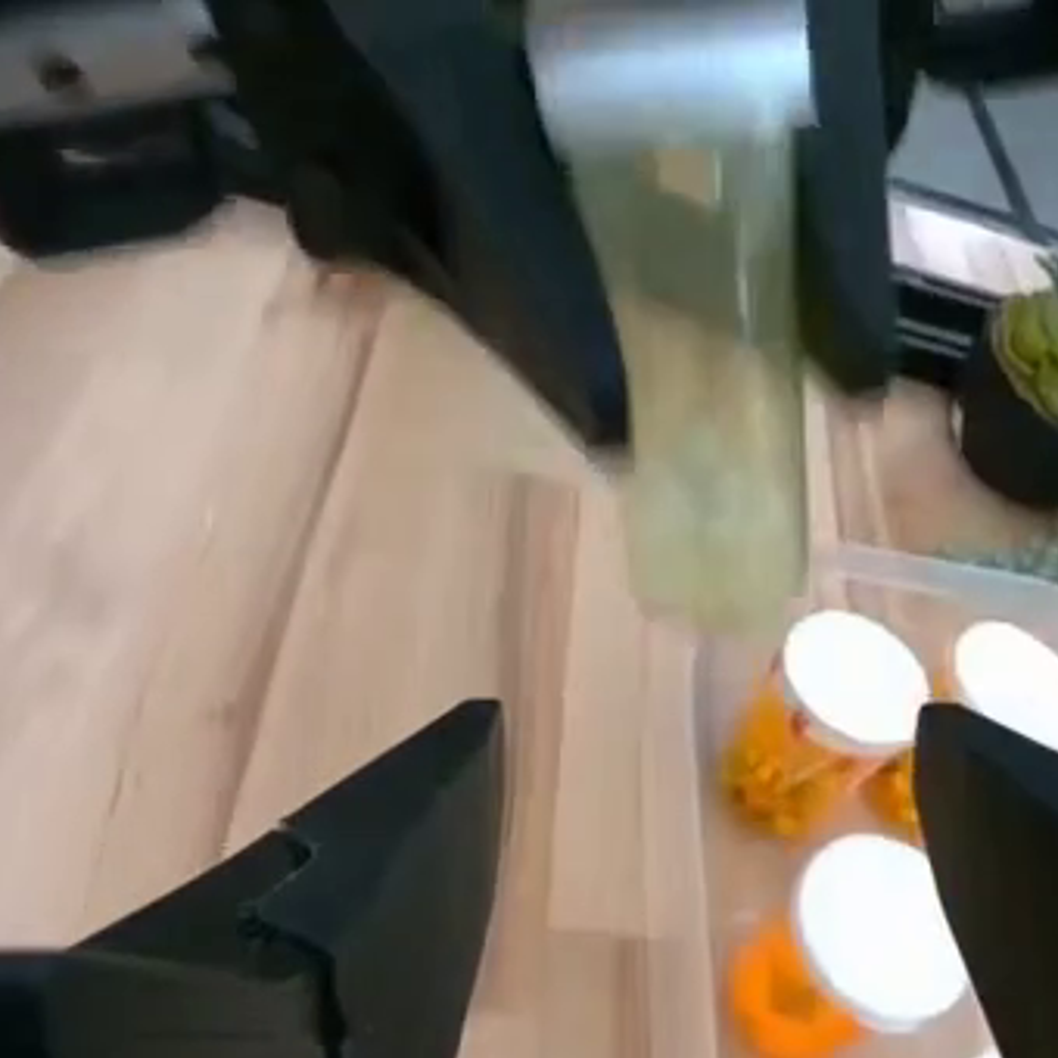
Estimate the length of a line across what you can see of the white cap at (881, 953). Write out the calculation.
True size ~ 4.6 cm
Edges: (841, 837), (908, 1031)
Apparent size = sqrt((908 - 841)**2 + (1031 - 837)**2) = 205 px
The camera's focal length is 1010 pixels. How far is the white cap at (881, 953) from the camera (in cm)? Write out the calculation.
Distance from the camera = focal length * true size / apparent size = 1010 * 4.6 / 205 = 22.7 cm
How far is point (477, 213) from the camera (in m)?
0.085
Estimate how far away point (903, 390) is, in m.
0.505
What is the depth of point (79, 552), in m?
0.318
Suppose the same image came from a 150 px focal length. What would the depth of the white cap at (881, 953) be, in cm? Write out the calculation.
Distance from the camera = focal length * true size / apparent size = 150 * 4.6 / 205 = 3.4 cm
